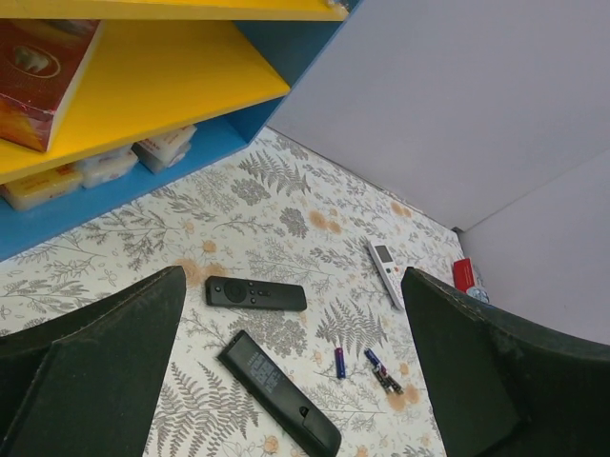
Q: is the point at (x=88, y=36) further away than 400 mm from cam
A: No
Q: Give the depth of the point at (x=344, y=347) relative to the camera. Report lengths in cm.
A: 55.6 cm or so.
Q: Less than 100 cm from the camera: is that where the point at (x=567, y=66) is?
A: Yes
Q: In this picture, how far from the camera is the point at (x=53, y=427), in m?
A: I'd say 0.072 m.
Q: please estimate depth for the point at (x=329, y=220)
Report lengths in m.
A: Approximately 0.701 m.
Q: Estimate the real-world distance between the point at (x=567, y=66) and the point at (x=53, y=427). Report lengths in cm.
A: Approximately 88.8 cm.
